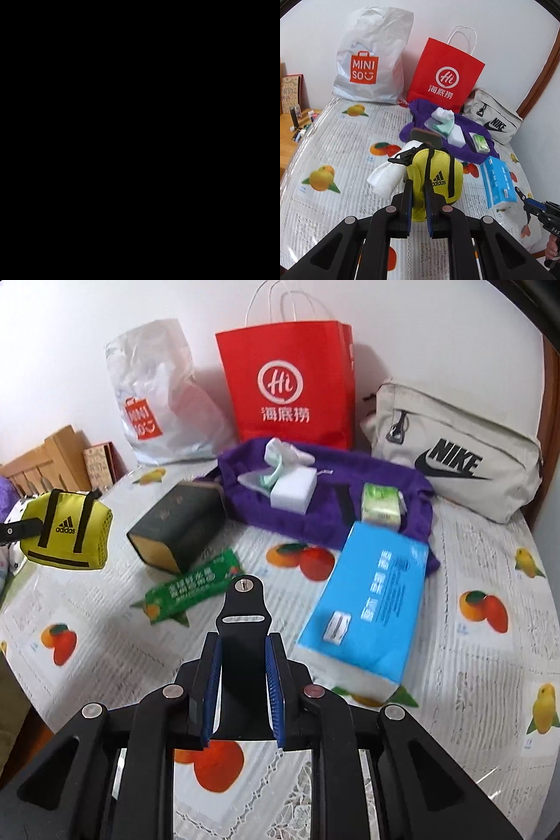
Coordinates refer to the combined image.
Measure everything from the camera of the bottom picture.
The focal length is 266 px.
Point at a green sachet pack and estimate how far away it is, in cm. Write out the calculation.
Location: (195, 590)
Edge pixels: (146, 612), (238, 563)
Apparent span = sqrt((238 - 146)**2 + (612 - 563)**2) = 104 px
Physical span ~ 12.7 cm
Distance = focal length * physical span / apparent span = 266 * 12.7 / 104 = 32.5 cm
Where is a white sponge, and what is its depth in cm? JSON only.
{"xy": [292, 491], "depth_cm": 34.6}
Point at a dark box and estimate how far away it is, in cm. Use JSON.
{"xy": [178, 530], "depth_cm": 29.7}
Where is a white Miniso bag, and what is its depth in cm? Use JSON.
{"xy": [160, 405], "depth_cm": 41.1}
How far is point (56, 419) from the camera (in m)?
0.78
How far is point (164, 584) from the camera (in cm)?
32.2
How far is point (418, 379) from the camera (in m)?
0.34
